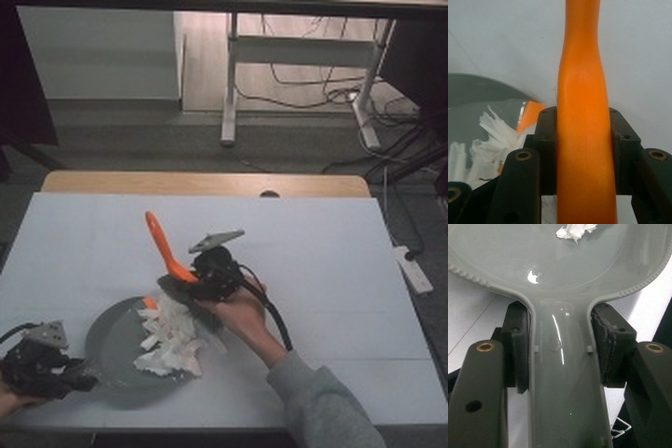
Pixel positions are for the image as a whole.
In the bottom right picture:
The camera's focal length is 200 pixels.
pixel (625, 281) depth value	11.8 centimetres
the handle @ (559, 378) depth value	8.4 centimetres
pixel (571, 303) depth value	10.1 centimetres
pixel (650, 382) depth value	6.6 centimetres
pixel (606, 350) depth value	8.4 centimetres
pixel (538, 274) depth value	11.9 centimetres
